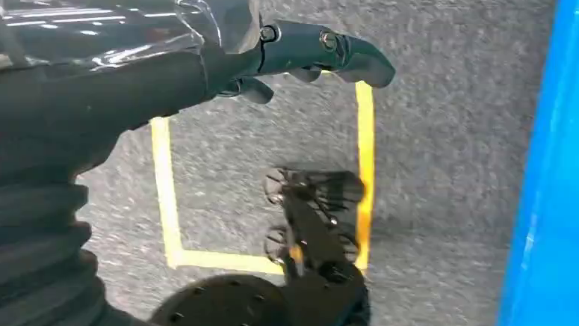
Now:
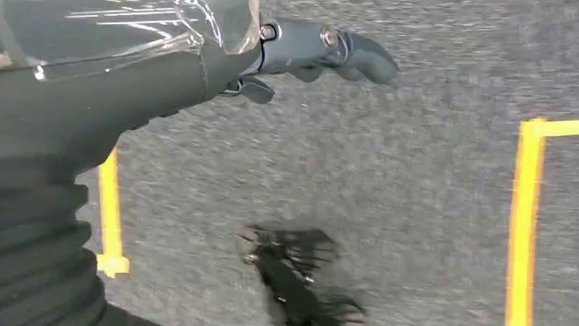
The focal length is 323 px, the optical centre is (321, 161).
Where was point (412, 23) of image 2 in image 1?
out of view
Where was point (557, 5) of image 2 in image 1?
out of view
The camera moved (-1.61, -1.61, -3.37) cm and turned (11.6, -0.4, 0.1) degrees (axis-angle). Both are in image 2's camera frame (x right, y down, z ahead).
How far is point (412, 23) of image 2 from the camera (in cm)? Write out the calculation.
Same point in image 1: out of view, so can't triangulate
Estimated depth ~ 38.9 cm
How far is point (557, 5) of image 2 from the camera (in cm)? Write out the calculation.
Same point in image 1: out of view, so can't triangulate
Estimated depth ~ 36.5 cm
